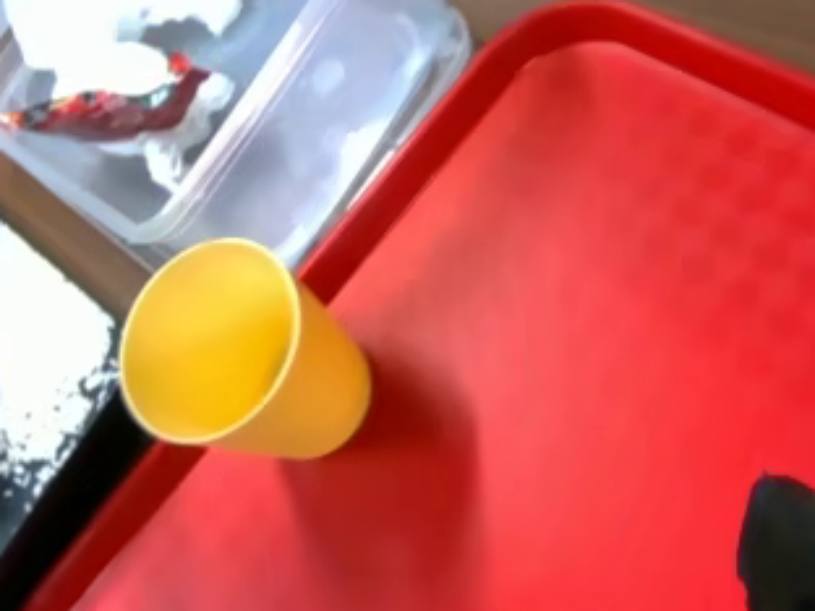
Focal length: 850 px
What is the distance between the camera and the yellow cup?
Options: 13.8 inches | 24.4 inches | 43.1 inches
13.8 inches
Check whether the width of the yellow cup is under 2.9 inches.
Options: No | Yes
No
